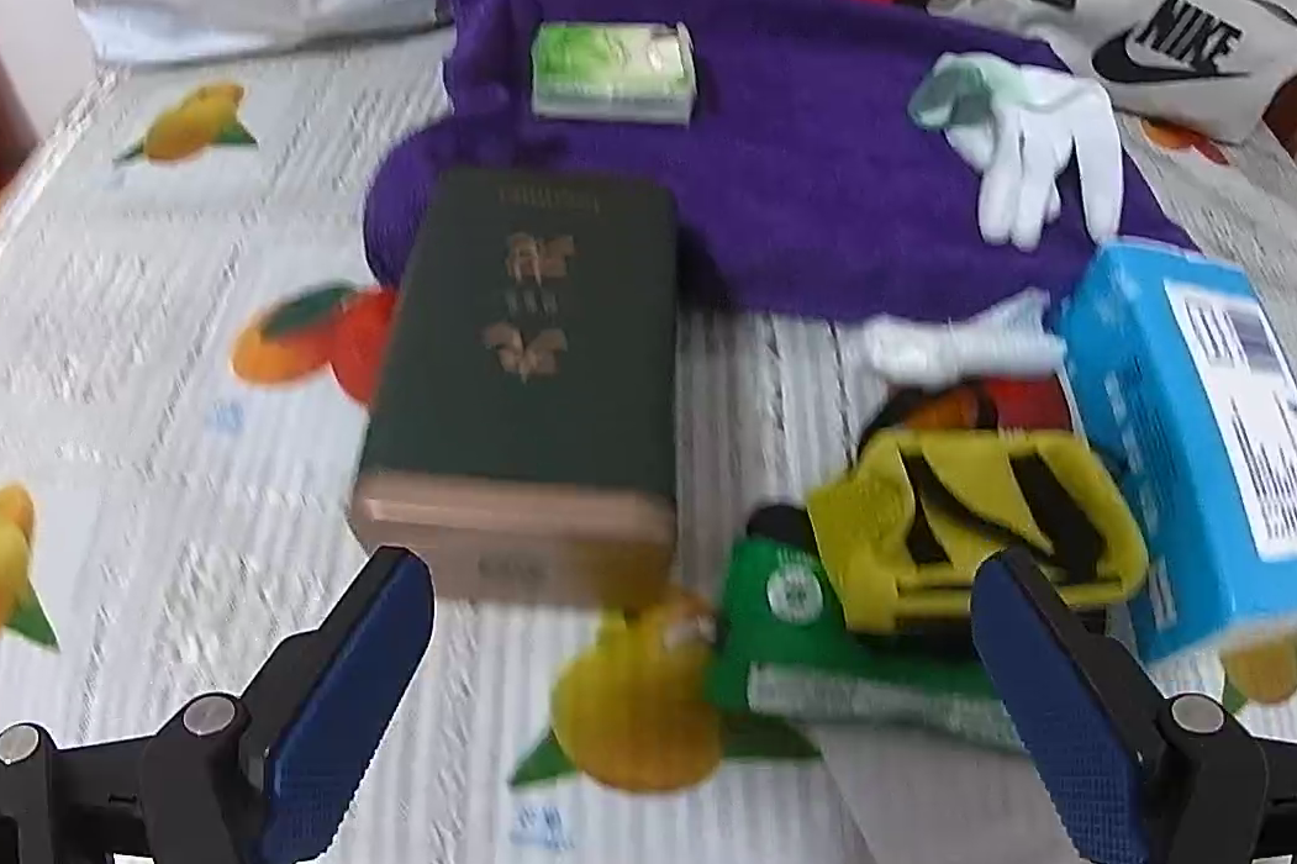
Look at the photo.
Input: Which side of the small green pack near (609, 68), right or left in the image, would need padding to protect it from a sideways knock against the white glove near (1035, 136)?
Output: right
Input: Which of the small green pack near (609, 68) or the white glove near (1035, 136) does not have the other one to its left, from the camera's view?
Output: the small green pack
